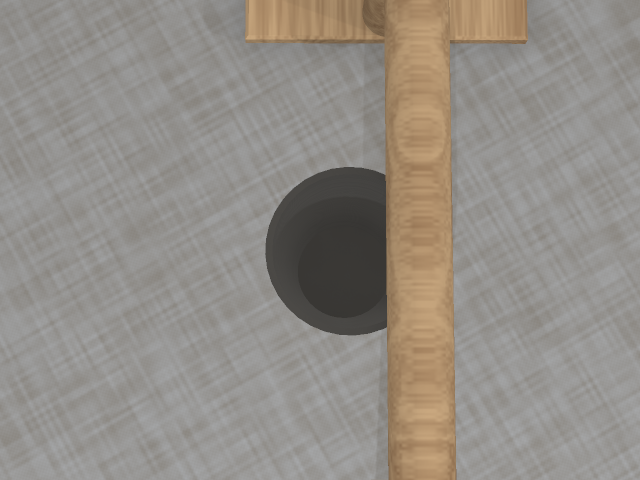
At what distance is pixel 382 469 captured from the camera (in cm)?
76.7

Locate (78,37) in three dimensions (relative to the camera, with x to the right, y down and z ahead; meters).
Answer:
(-0.138, -0.116, 0.796)

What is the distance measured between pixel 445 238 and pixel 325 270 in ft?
0.366

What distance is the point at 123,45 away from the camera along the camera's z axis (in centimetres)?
79.6

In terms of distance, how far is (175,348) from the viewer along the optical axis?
0.774 m

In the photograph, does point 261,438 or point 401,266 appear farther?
point 261,438

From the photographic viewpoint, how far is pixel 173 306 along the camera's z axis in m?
0.777

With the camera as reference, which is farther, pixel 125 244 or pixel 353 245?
pixel 125 244

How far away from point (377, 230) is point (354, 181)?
0.061 m

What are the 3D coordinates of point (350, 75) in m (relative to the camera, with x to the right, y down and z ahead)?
(0.017, -0.094, 0.796)

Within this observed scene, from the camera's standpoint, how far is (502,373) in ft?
2.543

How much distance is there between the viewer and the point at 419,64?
0.577 m

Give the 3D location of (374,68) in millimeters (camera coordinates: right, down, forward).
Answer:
(31, -98, 797)

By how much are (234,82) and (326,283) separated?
0.571 ft

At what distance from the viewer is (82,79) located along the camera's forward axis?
2.601 ft

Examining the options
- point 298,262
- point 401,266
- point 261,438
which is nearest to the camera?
point 401,266

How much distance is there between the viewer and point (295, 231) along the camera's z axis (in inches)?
24.96

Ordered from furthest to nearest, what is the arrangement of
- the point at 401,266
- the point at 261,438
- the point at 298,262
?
1. the point at 261,438
2. the point at 298,262
3. the point at 401,266

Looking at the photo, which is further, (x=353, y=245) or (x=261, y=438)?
(x=261, y=438)

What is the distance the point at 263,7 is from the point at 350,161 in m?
0.100

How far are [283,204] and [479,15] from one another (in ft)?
0.822

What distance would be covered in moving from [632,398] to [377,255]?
0.195 m

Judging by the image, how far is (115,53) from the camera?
2.609 ft
